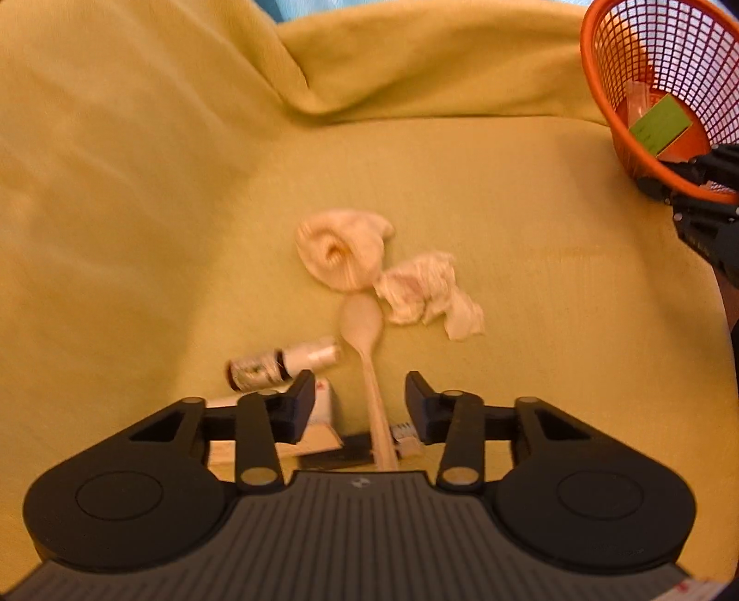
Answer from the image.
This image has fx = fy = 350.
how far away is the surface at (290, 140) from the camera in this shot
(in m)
0.438 meters
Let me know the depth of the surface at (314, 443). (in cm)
19.6 centimeters
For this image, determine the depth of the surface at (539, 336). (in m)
0.232 meters
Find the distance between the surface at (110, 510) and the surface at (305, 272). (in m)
0.269 meters
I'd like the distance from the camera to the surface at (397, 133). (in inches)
15.9 inches
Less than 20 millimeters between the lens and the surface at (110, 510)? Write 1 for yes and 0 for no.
0
